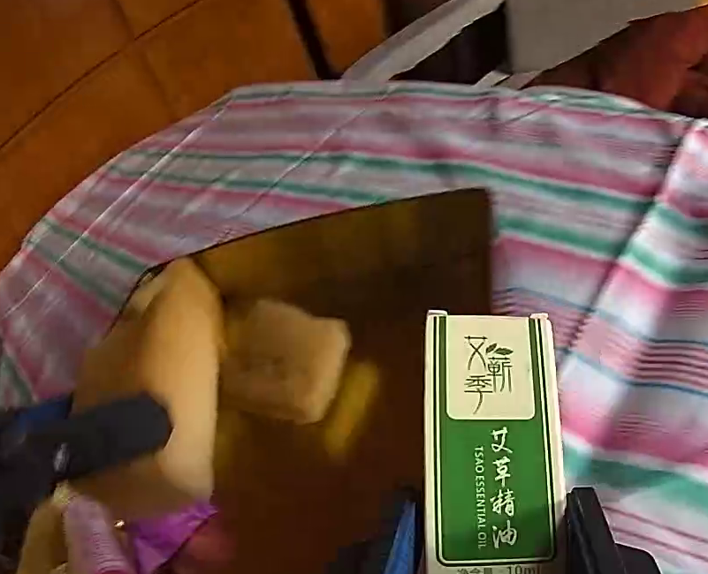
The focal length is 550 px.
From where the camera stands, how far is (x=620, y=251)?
11.67 inches

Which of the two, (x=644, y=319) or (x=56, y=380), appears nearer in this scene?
(x=644, y=319)

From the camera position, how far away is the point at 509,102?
0.474 meters

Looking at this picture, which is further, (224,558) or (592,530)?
(224,558)

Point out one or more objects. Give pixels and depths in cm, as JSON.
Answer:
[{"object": "pink roller", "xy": [100, 559], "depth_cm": 24.6}, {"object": "gold box", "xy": [361, 272], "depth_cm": 36.9}]

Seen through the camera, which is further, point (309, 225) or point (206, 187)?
point (206, 187)

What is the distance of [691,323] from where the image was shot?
0.807 feet

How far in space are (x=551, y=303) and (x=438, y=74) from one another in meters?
0.905

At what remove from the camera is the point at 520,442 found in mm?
99

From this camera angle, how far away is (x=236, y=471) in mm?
297

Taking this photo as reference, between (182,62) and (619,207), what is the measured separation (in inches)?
38.18

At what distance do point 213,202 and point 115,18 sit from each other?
61.5 cm

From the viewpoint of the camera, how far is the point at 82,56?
857mm

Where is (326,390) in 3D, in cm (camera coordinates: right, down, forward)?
(-1.5, 5.5, 28.8)

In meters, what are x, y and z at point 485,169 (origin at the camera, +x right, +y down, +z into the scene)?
(0.098, -0.092, 0.408)

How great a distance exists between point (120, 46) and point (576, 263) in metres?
0.962

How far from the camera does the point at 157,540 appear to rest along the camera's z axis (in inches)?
10.09

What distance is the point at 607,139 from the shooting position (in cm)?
38.5
